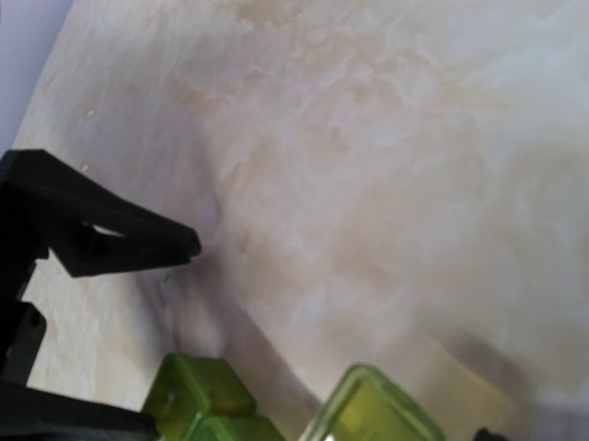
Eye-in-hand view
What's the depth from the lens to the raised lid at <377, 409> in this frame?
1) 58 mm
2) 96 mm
2
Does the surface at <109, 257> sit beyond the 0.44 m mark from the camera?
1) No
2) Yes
1
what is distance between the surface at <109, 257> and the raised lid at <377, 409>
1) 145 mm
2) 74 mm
1
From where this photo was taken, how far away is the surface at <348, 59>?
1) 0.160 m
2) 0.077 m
1
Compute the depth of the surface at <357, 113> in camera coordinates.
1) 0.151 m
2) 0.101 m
1
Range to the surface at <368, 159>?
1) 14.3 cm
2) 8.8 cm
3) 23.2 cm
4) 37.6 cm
1
